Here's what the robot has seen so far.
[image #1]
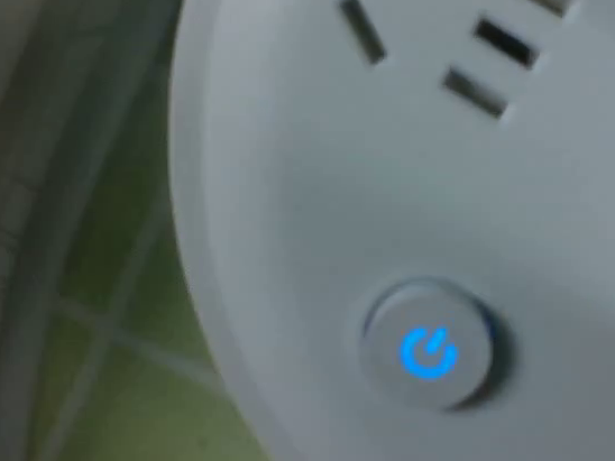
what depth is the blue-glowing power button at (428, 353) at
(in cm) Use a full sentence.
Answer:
From the lens, the blue-glowing power button at (428, 353) is about 11.9 centimeters away.
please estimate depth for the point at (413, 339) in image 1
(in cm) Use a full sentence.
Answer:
In camera coordinates, the point at (413, 339) in image 1 has a depth of 11.9 centimeters.
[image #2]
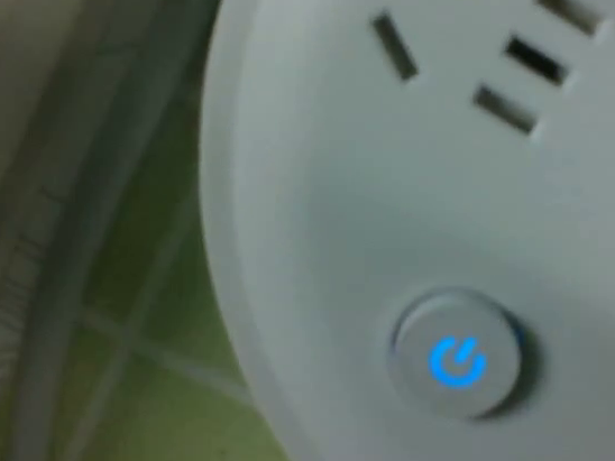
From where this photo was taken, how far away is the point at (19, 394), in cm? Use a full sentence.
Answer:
The scene depth at the point at (19, 394) is 16.6 centimeters.
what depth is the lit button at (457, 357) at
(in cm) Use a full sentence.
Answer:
Measured from the camera, the lit button at (457, 357) is 11.9 centimeters away.
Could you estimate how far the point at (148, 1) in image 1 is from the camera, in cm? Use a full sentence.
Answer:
The z-distance from the camera to the point at (148, 1) in image 1 is 14.4 centimeters.
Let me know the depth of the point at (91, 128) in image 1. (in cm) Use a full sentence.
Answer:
The distance between the lens and the point at (91, 128) in image 1 is 15.2 centimeters.
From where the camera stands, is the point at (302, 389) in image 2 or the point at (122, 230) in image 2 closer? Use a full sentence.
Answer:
Of the point at (302, 389) in image 2 and the point at (122, 230) in image 2, the shallower in depth is the point at (302, 389) in image 2.
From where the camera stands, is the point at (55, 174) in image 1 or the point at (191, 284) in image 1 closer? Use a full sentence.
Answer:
In the comparison between the point at (55, 174) in image 1 and the point at (191, 284) in image 1, the closer to the camera is the point at (191, 284) in image 1.
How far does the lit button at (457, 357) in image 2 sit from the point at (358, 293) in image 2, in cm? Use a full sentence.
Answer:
A string stretched from the point at (358, 293) in image 2 to the lit button at (457, 357) in image 2 would measure 1.4 centimeters.
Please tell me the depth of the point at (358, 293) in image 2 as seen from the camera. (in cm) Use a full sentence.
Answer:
The estimated depth of the point at (358, 293) in image 2 from the camera is 12.2 centimeters.
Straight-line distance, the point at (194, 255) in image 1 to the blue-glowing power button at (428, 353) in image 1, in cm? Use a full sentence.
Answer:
The blue-glowing power button at (428, 353) in image 1 lies at a distance from the point at (194, 255) in image 1 of about 3.1 centimeters.
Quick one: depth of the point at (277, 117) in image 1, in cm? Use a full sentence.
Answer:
The distance between the lens and the point at (277, 117) in image 1 is 11.7 centimeters.
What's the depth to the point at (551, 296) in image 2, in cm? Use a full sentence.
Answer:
The distance between the lens and the point at (551, 296) in image 2 is 11.8 centimeters.
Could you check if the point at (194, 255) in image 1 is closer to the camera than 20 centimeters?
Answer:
Yes
